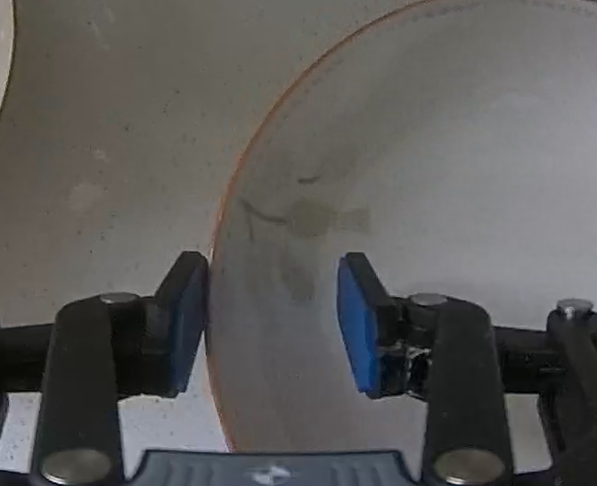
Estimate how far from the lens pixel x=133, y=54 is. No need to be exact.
The camera is 0.22 m from pixel x=133, y=54.

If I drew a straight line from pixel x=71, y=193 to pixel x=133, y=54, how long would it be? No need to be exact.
Looks like 0.05 m.

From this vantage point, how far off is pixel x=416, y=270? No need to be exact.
I'd say 0.18 m.

